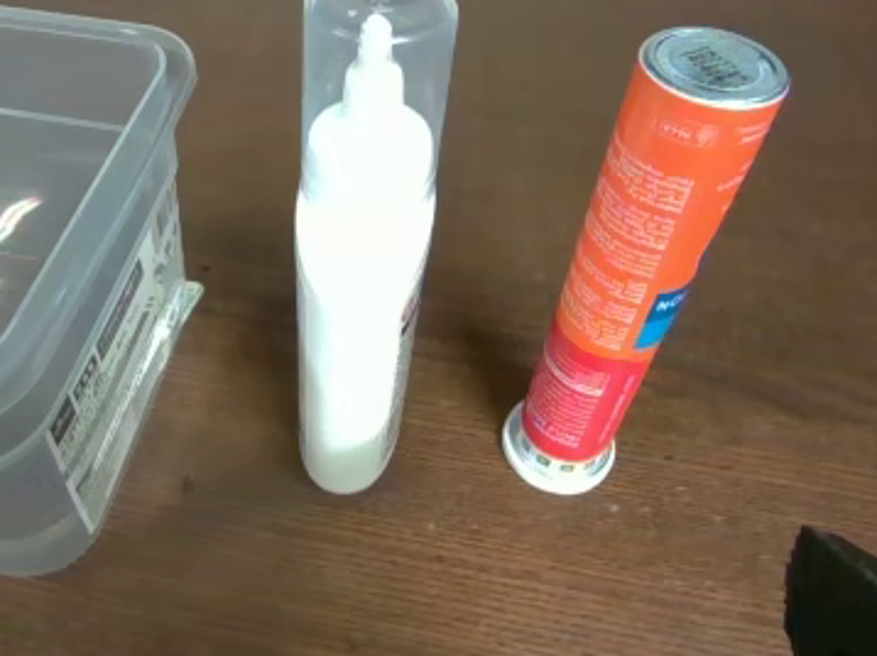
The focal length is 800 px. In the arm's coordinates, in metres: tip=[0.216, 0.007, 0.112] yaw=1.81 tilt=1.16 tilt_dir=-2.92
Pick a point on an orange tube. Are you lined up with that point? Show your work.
Orange tube: pixel (635, 255)
Spot straight below the gripper: below the image
Gap right in the image ~ 0.064 m
Gap up in the image ~ 0.085 m
Image right, in the arm's axes = (cos(yaw), sin(yaw)) = (cos(1.81), sin(1.81)) = (-0.237, 0.972)
Image up, in the arm's axes = (-sin(yaw), cos(yaw)) = (-0.972, -0.237)
Move = gap right * image right + gap up * image up = 0.064 * (-0.237, 0.972) + 0.085 * (-0.972, -0.237) = (-0.098, 0.042) m
Target = tip + move = (0.216, 0.007) + (-0.098, 0.042) = (0.118, 0.049) m
Length of the move = sqrt((-0.098)**2 + 0.042**2) = 0.107 m
Lined up (within 0.02 m)? 0.107 >= 0.02, so no
